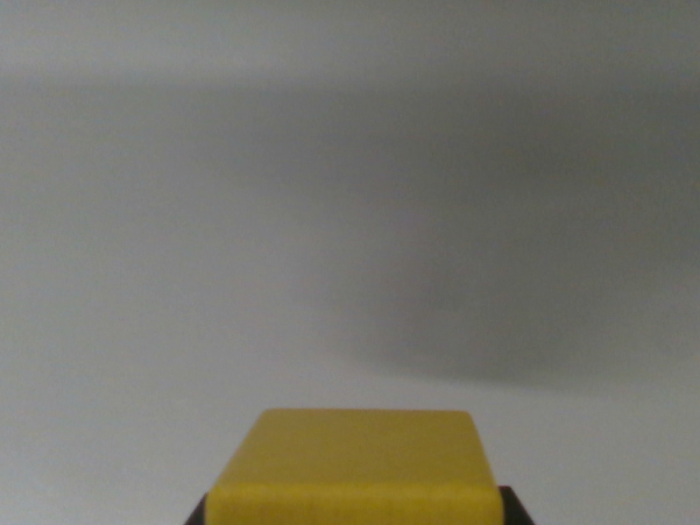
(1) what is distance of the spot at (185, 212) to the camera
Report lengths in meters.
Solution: 0.218
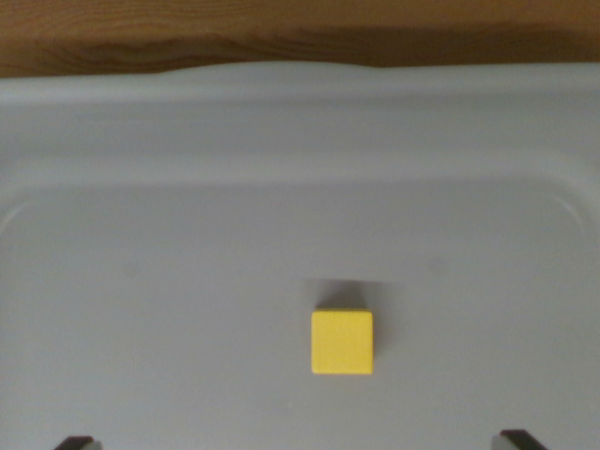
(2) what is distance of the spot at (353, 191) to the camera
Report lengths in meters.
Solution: 0.475
